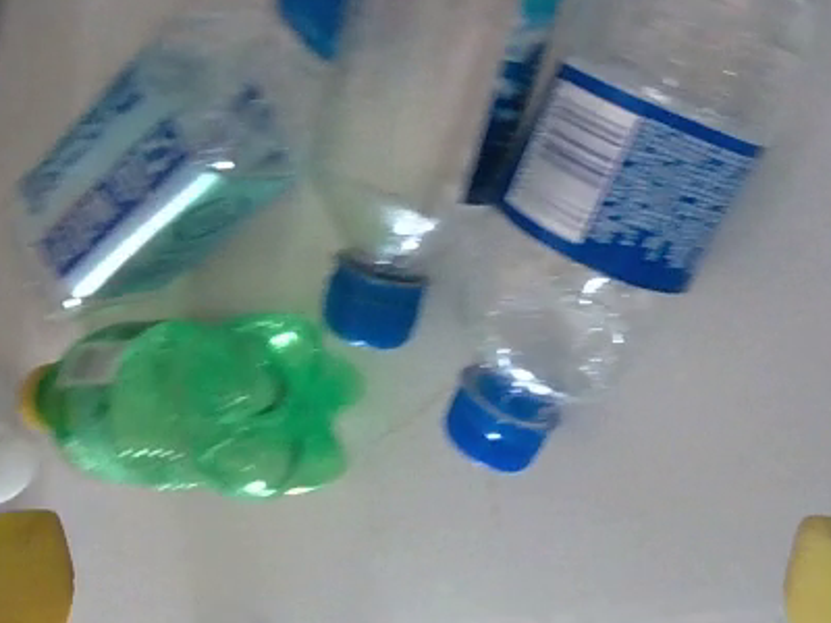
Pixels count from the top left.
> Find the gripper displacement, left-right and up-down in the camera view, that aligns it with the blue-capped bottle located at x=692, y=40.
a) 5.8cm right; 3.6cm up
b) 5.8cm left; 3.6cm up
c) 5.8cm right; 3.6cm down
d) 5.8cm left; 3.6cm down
a
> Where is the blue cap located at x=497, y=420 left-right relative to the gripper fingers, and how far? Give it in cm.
2.0cm right
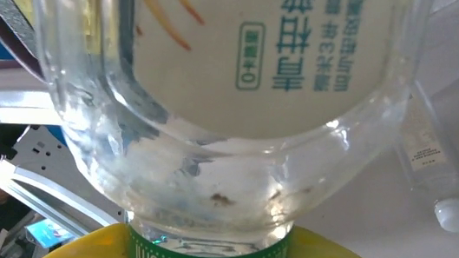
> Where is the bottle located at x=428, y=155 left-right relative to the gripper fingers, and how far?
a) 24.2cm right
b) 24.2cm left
a
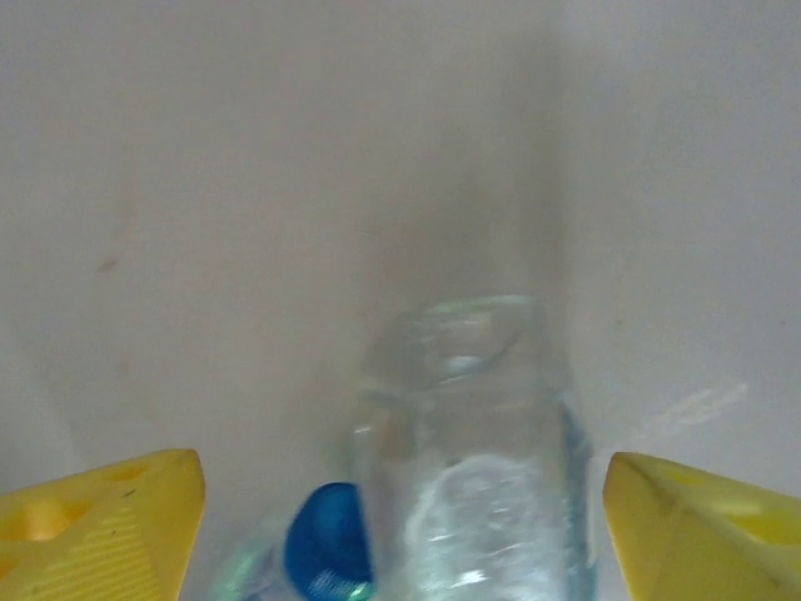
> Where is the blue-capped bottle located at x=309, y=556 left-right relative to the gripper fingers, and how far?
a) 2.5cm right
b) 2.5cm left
b
